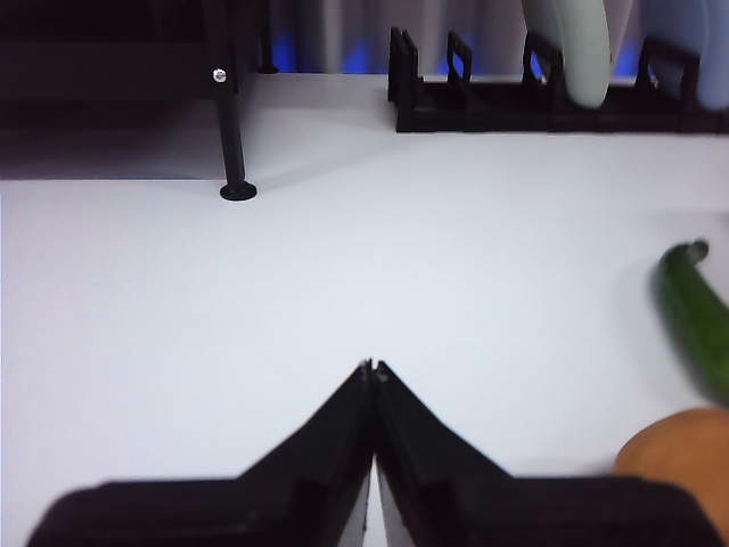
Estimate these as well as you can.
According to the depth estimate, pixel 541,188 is 44.6 centimetres from the camera.
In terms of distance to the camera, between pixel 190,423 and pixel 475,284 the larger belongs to pixel 475,284.
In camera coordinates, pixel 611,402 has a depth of 25.7 centimetres.
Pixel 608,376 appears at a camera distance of 27.2 centimetres.
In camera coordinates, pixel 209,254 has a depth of 34.7 centimetres.
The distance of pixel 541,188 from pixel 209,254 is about 28.0 centimetres.
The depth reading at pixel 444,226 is 39.0 centimetres.
